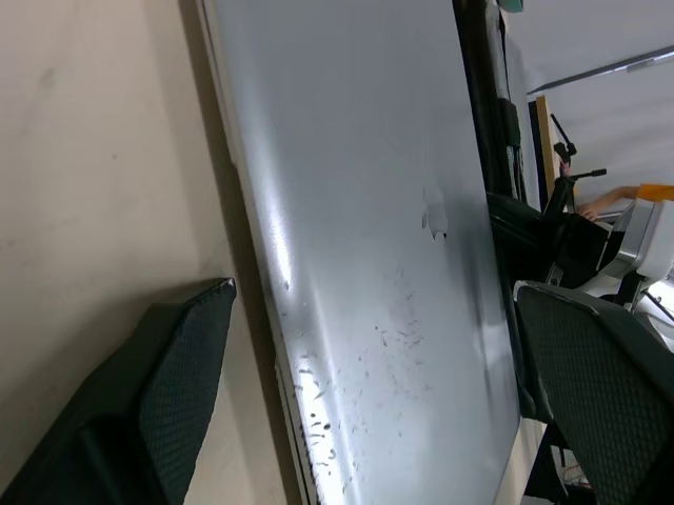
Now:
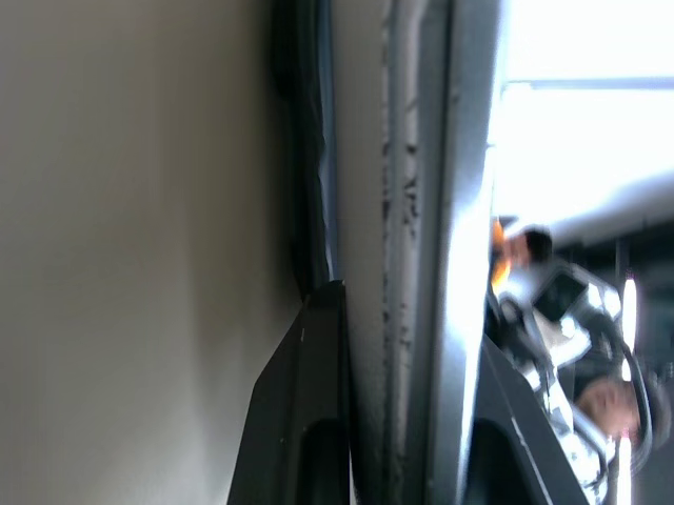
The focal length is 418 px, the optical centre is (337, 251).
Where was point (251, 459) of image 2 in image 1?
on the gripper
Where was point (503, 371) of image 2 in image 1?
on the gripper
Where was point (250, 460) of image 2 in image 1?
on the gripper
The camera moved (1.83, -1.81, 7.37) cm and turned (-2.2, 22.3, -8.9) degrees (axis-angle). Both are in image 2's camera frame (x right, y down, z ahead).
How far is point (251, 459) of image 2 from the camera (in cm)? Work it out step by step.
Same point in image 1: it moves with the camera, so can't triangulate
Depth by eye ≈ 5.7 cm
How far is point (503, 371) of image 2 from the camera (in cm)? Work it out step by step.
Same point in image 1: it moves with the camera, so can't triangulate
Depth by eye ≈ 6.8 cm
